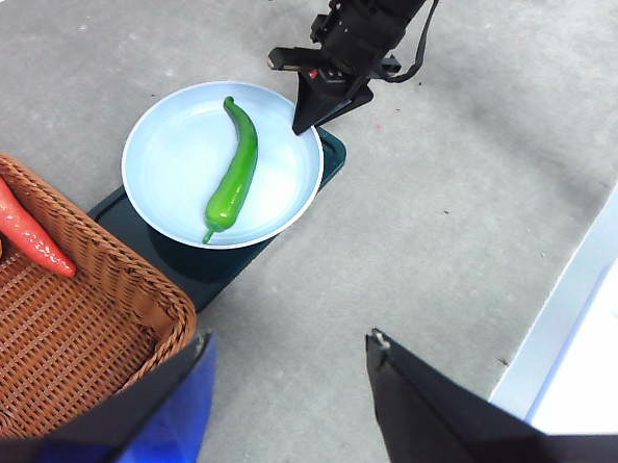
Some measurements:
I need to move sideways to line up with the plate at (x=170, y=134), and the move is 5 inches left.
The gripper's remaining advance to be level with the plate is 15 inches.
The approach depth from the fingertips to the pepper is about 14 inches.
To reach the pepper, the hand has to go left.
